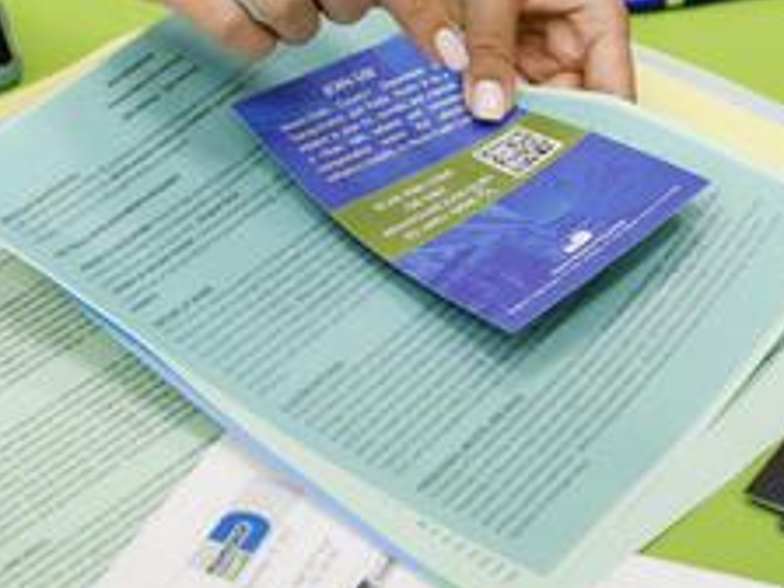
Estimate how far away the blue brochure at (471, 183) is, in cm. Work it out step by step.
Edge pixels: (251, 94), (617, 263)
True size ~ 18.0 cm
Size in pixels = sqrt((617 - 251)**2 + (263 - 94)**2) = 403 px
Focal length ~ 1490 px
Distance = focal length * true size / size in pixels = 1490 * 18.0 / 403 = 66.6 cm
